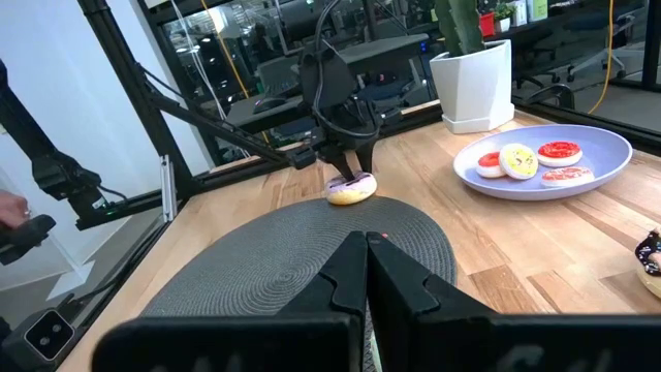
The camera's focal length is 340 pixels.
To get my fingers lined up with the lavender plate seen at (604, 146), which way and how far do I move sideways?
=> Right by 321 mm.
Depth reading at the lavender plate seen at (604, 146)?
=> 412 mm.
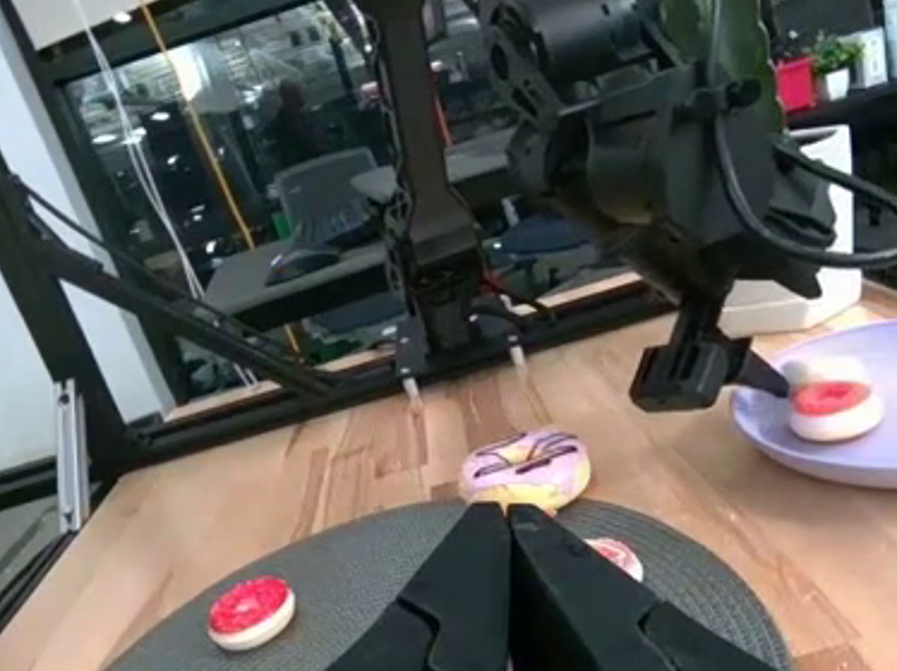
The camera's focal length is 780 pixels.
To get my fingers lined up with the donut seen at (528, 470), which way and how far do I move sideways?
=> Right by 43 mm.
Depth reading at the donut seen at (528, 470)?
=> 472 mm.
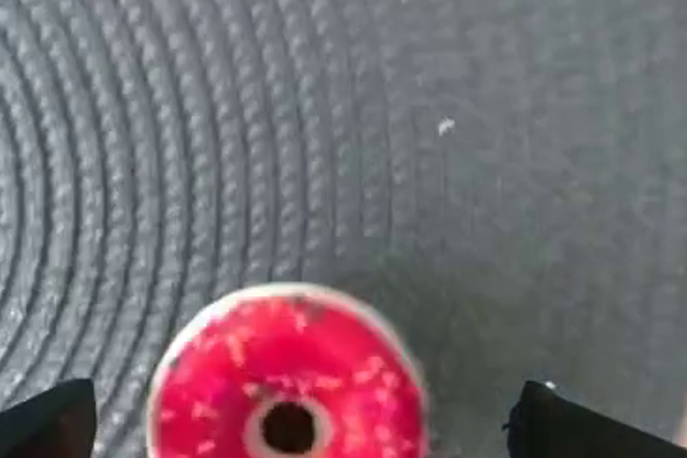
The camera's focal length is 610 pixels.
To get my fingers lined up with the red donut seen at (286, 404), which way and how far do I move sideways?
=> Left by 5 mm.
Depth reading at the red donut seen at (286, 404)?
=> 104 mm.
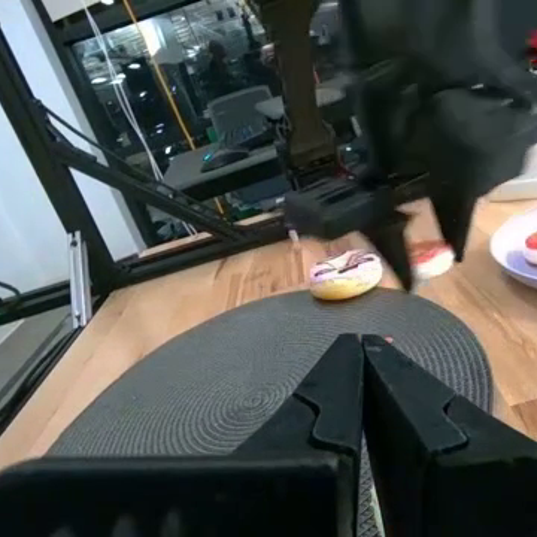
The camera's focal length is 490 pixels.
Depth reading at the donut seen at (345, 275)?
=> 494 mm.
